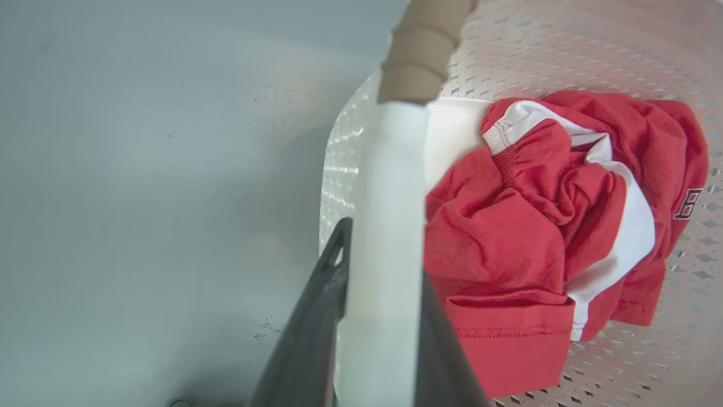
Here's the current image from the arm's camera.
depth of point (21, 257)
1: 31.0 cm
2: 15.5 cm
2: 15.5 cm
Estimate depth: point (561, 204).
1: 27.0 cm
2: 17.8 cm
2: 17.8 cm
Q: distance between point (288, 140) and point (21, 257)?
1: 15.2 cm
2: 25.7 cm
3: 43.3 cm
1: 15.2 cm
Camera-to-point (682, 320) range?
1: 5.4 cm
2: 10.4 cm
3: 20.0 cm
3: 20.0 cm
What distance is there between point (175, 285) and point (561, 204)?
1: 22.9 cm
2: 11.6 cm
1: 22.9 cm
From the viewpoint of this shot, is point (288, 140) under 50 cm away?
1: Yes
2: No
1: Yes
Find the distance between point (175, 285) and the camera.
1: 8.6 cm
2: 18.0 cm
2: 18.0 cm
